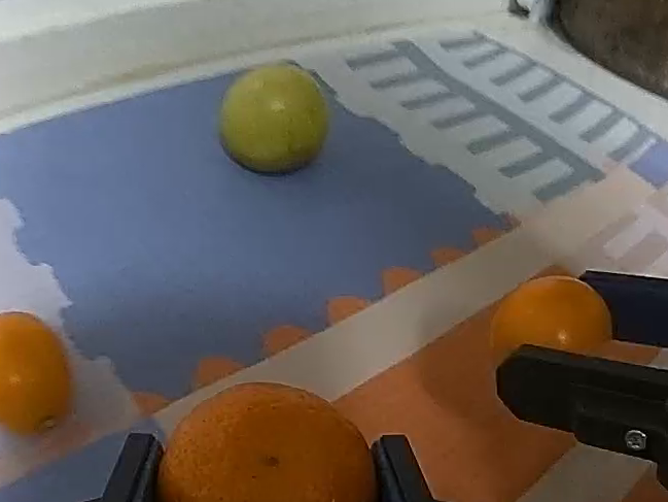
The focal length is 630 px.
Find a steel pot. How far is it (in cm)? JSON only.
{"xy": [653, 15], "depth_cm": 38.7}
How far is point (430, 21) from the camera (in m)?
0.445
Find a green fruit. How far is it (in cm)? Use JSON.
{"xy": [275, 118], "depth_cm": 25.9}
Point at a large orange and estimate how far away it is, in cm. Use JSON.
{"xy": [264, 475], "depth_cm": 9.9}
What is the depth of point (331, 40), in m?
0.395
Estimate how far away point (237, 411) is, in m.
0.108
